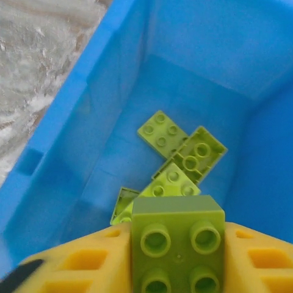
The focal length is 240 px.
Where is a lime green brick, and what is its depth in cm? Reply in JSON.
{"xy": [178, 241], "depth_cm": 7.9}
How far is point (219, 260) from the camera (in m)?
0.08
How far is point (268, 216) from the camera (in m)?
0.15
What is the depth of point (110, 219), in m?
0.21
